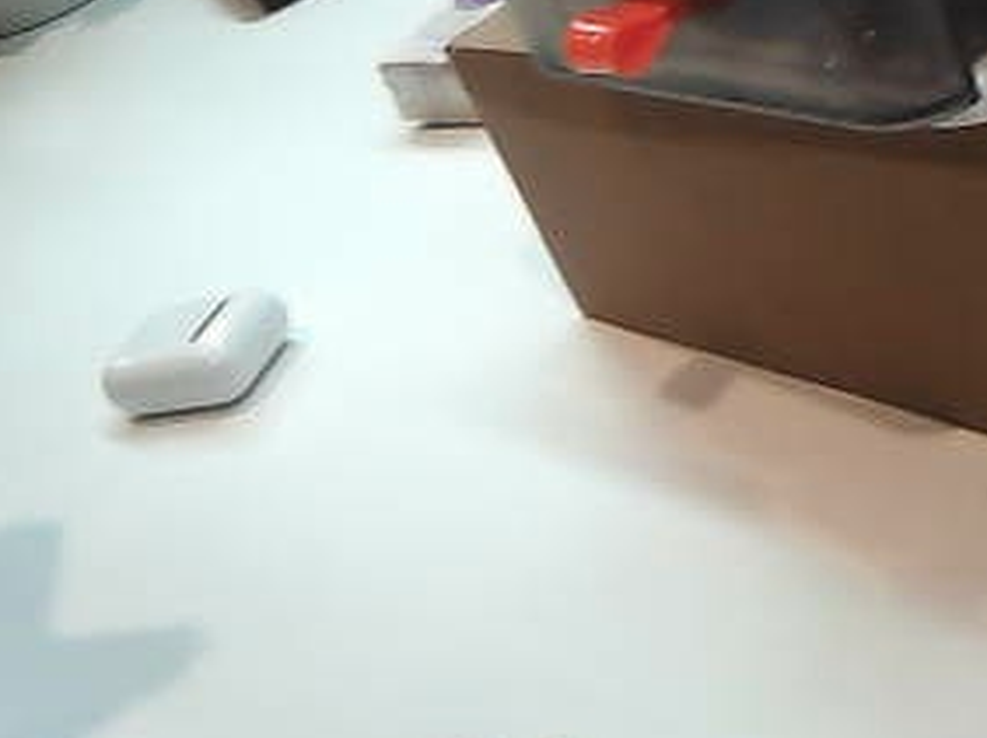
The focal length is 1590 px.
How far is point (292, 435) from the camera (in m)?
0.465
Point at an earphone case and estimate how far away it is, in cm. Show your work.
Pixel: (201, 355)
Opposite edges: (102, 370), (289, 339)
Apparent span = √((289 − 102)² + (370 − 339)²) = 190 px
True span ≈ 5.8 cm
Depth = focal length × true span / apparent span = 1590 × 5.8 / 190 = 48.5 cm
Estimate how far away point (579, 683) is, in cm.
33.1
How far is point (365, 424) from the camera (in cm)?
45.3
